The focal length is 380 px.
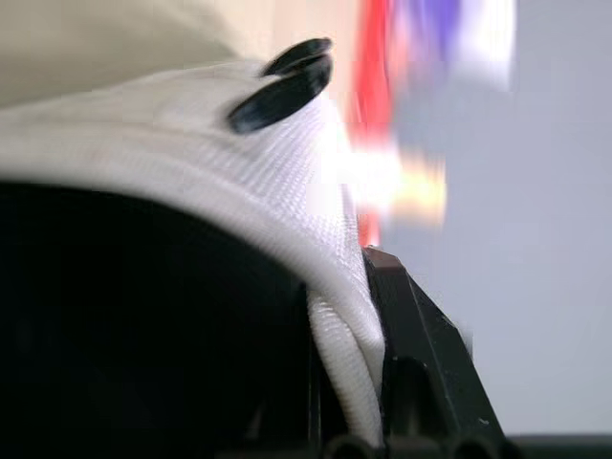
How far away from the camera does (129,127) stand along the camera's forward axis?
2.60 inches

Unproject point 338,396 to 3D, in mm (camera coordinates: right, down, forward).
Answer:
(5, 25, 58)

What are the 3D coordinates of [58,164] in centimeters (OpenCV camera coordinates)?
(-4.0, -1.1, 6.0)

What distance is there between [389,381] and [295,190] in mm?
34

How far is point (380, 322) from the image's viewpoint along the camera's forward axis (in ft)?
0.203

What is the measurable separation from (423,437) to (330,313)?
0.074ft

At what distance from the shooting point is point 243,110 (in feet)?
0.217

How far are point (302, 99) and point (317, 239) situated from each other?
1.17 inches

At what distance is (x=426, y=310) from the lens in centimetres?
6.6

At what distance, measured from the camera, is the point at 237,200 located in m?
0.063

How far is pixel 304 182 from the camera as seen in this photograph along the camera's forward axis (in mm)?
66

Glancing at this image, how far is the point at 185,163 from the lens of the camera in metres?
0.063

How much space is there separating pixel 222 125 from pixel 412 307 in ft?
0.153

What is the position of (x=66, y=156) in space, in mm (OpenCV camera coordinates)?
(-39, -13, 60)

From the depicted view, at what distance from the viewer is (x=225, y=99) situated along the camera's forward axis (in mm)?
69

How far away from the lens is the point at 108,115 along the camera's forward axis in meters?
0.071

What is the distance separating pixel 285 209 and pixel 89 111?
0.152 feet
